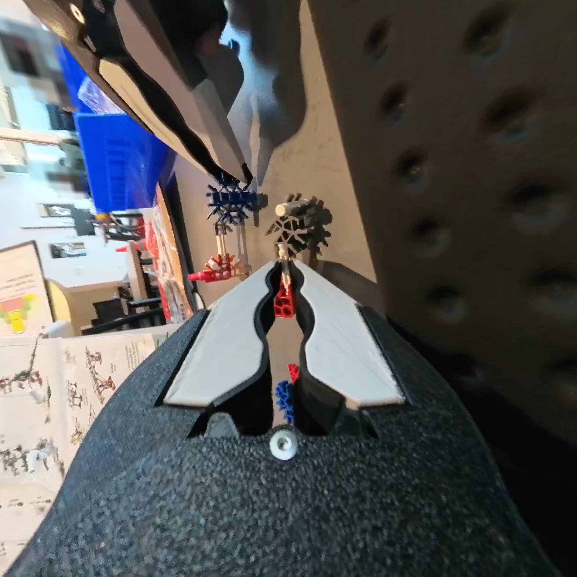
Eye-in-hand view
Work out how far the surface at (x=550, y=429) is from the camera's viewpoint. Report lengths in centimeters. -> About 6.3 centimeters.
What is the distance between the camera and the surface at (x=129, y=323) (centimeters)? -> It's about 125.8 centimeters away.
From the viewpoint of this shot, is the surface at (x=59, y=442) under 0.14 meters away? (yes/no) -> No
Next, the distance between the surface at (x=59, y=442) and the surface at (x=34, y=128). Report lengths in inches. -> It comes to 299.3 inches.
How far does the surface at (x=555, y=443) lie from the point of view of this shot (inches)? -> Depth: 2.5 inches.
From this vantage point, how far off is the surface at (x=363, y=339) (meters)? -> The camera is 0.082 meters from the surface at (x=363, y=339).
